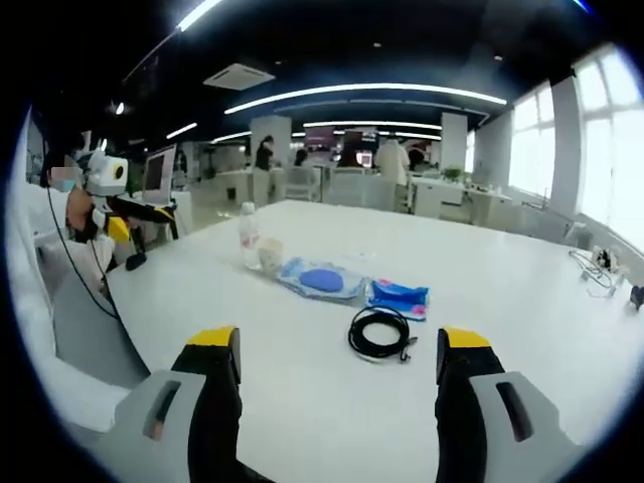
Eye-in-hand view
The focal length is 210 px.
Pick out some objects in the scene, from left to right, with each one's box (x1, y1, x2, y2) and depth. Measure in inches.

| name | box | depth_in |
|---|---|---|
| laptop | [142, 145, 176, 205] | 26.7 |
| clear plastic bottle | [238, 202, 261, 270] | 20.0 |
| beige paper cup | [258, 238, 283, 276] | 19.4 |
| blue tissue packet | [277, 258, 367, 301] | 19.4 |
| coiled black cable | [348, 306, 418, 362] | 15.0 |
| blue tissue packet | [366, 279, 430, 321] | 16.3 |
| green potted plant | [442, 166, 463, 182] | 123.6 |

